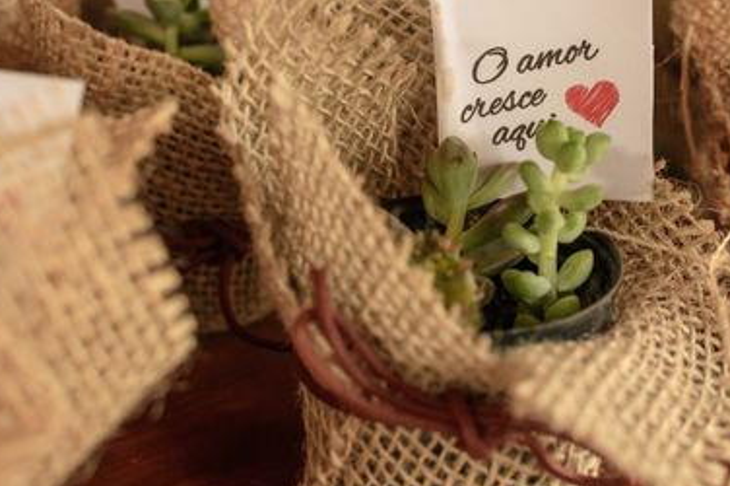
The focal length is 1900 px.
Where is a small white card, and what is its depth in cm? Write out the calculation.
Pixel: (550, 74)
Endpoints: (435, 34), (653, 109)
Size in the image = sqrt((653 - 435)^2 + (109 - 34)^2) = 231 px
Real size ≈ 5.6 cm
Depth = focal length * real size / size in the image = 1900 * 5.6 / 231 = 46.1 cm
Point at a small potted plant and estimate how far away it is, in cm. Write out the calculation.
Pixel: (519, 240)
Endpoints: (433, 152), (606, 327)
Size in the image = sqrt((606 - 433)^2 + (327 - 152)^2) = 246 px
Real size ≈ 5.6 cm
Depth = focal length * real size / size in the image = 1900 * 5.6 / 246 = 43.3 cm
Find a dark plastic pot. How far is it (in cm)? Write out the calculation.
Pixel: (507, 306)
Endpoints: (383, 207), (614, 313)
Size in the image = sqrt((614 - 383)^2 + (313 - 207)^2) = 254 px
Real size ≈ 5.9 cm
Depth = focal length * real size / size in the image = 1900 * 5.9 / 254 = 44.1 cm
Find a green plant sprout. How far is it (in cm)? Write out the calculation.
Pixel: (554, 224)
Endpoints: (536, 323), (571, 129)
Size in the image = sqrt((571 - 536)^2 + (323 - 129)^2) = 197 px
Real size ≈ 4.5 cm
Depth = focal length * real size / size in the image = 1900 * 4.5 / 197 = 43.4 cm
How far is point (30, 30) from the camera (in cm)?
49.7
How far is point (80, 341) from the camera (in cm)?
37.6
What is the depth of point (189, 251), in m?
0.504
